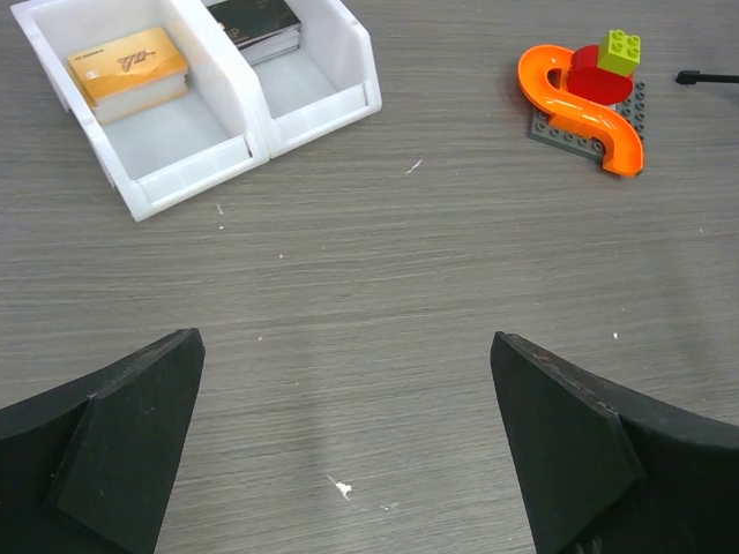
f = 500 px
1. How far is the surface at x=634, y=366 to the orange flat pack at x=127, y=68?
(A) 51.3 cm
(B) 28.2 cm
(A) 51.3 cm
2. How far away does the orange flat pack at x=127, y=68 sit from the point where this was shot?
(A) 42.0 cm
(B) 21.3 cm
(A) 42.0 cm
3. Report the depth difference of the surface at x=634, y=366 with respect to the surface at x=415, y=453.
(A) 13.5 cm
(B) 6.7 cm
(B) 6.7 cm
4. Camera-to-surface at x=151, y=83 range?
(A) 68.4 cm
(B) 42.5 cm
(B) 42.5 cm
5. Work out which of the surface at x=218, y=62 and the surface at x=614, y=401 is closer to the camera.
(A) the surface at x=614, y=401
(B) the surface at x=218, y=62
(A) the surface at x=614, y=401
